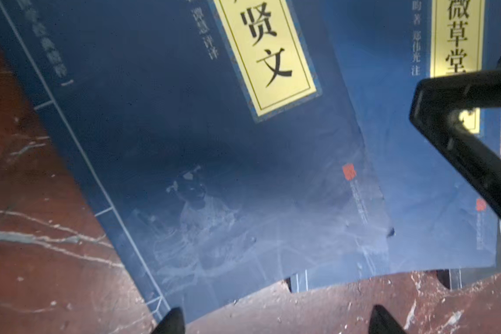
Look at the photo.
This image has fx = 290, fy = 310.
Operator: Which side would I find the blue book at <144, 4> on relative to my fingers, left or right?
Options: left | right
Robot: left
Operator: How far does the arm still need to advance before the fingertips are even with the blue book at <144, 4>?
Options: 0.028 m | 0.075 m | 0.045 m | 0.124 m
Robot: 0.075 m
